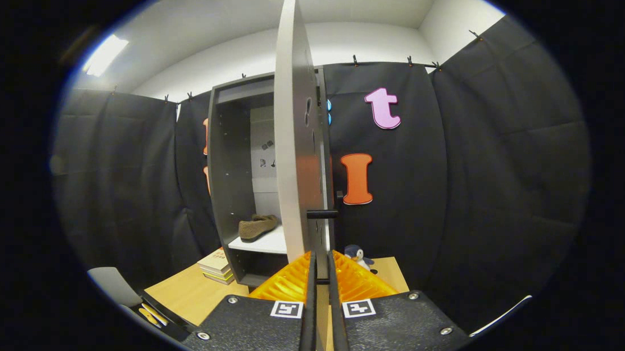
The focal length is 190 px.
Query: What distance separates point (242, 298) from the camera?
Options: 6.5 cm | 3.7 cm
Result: 6.5 cm
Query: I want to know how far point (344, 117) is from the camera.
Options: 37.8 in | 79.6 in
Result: 37.8 in
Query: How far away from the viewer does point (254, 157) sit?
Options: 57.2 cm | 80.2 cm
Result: 80.2 cm
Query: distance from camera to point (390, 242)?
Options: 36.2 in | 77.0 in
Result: 36.2 in
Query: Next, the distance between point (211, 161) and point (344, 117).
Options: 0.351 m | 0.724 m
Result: 0.724 m
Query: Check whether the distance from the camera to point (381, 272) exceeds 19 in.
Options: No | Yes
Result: Yes
